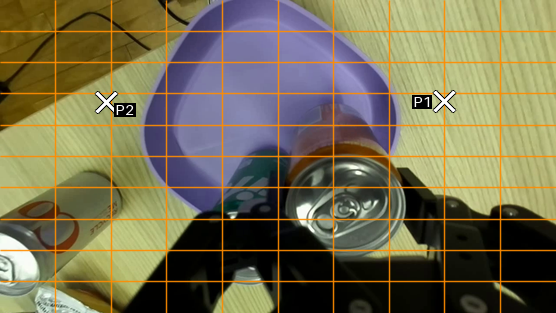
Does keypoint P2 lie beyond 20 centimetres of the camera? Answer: Yep
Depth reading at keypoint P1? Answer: 26 centimetres
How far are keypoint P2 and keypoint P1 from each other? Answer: 29 centimetres
